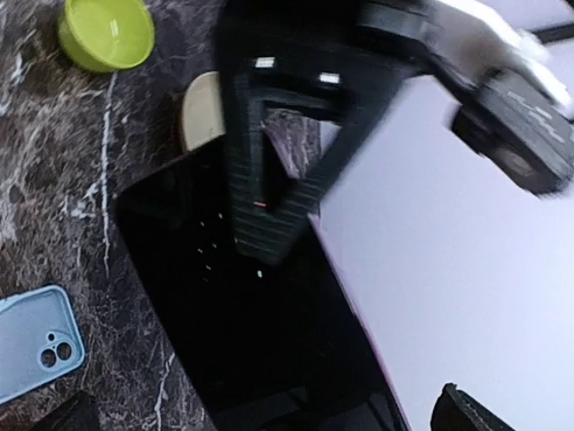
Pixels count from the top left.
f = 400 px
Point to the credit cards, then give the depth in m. Not found.
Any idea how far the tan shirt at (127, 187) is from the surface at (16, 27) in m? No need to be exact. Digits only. No tan shirt in this image.
Pick the farther one: the surface at (79, 354) or the tan disc at (203, 111). tan disc at (203, 111)
